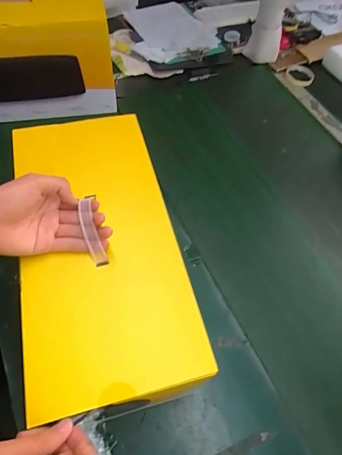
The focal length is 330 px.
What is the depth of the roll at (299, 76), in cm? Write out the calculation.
Edge pixels: (285, 75), (314, 75)
True size ~ 9.1 cm
Size in the image = 314 - 285 = 29 px
Distance from the camera = focal length * true size / size in the image = 330 * 9.1 / 29 = 103.6 cm
